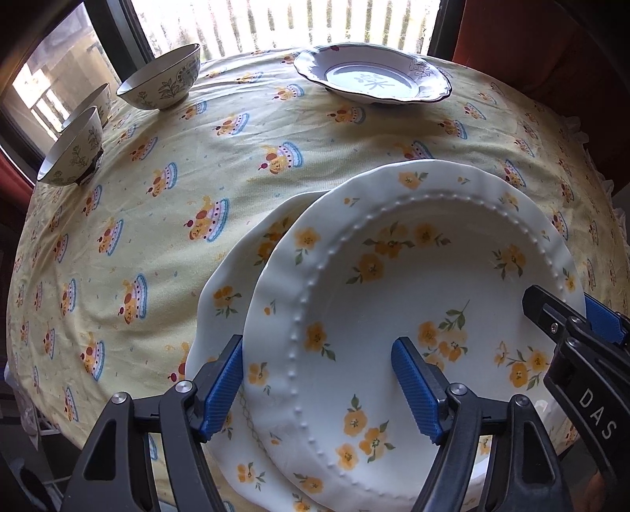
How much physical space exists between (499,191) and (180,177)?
0.241 metres

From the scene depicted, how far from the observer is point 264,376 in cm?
9.2

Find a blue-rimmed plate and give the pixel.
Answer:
[374,79]

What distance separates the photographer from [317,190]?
166 millimetres

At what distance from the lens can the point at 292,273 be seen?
103mm

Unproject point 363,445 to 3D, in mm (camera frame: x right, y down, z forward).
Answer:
(22, 82, 94)

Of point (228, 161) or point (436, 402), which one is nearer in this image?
point (436, 402)

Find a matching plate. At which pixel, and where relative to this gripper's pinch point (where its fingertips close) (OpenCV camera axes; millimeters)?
(232, 292), offset (-41, -27, -19)

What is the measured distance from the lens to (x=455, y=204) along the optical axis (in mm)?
108

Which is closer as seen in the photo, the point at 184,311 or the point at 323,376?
the point at 323,376

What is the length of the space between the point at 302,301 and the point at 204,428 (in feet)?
0.208

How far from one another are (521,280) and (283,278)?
0.138 meters

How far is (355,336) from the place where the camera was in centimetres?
11.4

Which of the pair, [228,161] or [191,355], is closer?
[191,355]

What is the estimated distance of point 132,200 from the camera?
176mm

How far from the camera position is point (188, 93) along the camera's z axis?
0.751 feet

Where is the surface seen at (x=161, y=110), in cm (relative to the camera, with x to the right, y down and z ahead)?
(-21.4, -22.7, 22.2)

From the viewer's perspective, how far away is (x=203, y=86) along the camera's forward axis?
0.231m

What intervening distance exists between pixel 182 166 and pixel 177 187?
0.085ft
